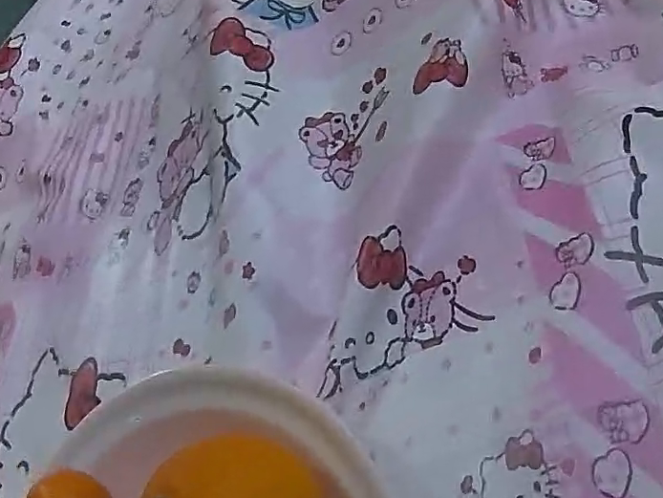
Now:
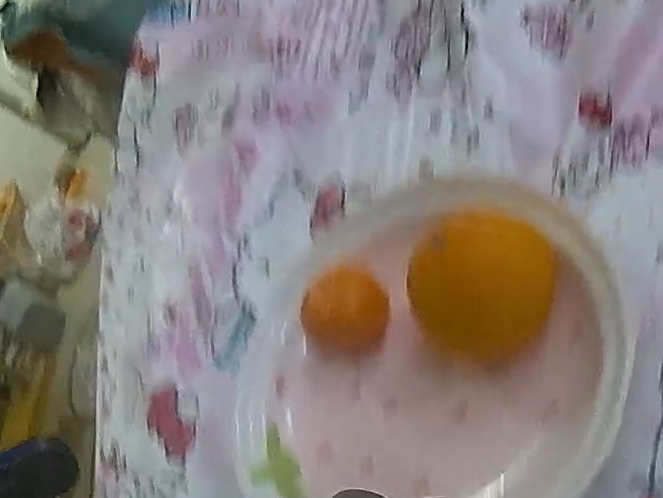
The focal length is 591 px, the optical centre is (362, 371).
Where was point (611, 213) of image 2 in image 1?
[402, 418]
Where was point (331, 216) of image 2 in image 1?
[85, 409]
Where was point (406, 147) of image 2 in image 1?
[162, 318]
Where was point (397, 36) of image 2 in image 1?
[164, 163]
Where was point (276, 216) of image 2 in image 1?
[32, 404]
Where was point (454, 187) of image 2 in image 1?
[202, 387]
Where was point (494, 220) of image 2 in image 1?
[229, 462]
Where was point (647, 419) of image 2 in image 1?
out of view
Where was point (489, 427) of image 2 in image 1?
out of view
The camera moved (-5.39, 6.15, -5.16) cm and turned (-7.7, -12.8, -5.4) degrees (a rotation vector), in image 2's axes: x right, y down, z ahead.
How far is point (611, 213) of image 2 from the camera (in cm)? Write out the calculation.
In image 1: (402, 418)
Lens distortion: too large to triangulate
Depth ≈ 23.4 cm
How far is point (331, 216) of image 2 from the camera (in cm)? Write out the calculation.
In image 1: (85, 409)
Lens distortion: too large to triangulate
Depth ≈ 33.9 cm
